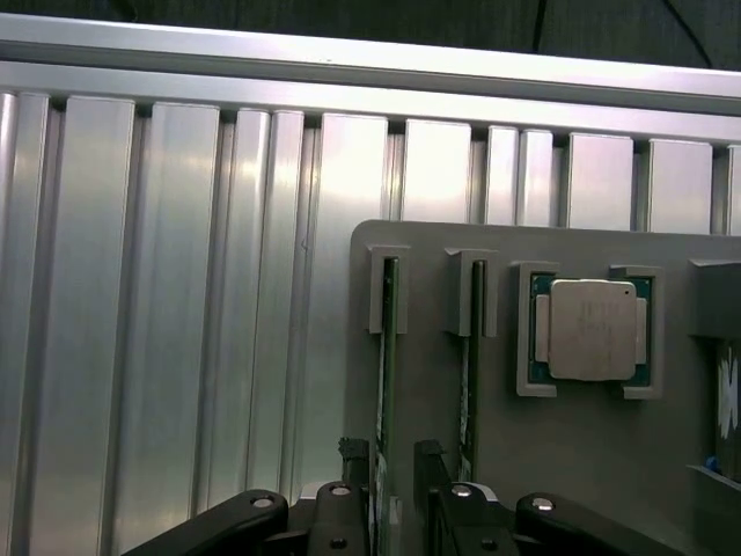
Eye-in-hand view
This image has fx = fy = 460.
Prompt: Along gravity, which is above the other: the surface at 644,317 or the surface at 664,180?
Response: the surface at 644,317

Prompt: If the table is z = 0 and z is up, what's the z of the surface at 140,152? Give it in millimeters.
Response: 0 mm

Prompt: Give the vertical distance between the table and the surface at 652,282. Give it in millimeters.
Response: 20 mm

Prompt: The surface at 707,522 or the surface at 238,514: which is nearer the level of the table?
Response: the surface at 707,522

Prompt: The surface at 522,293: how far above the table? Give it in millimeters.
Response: 20 mm

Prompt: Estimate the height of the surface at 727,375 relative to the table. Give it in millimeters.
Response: 21 mm

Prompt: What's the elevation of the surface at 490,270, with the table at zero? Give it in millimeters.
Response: 32 mm

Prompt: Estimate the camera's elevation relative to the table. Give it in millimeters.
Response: 214 mm

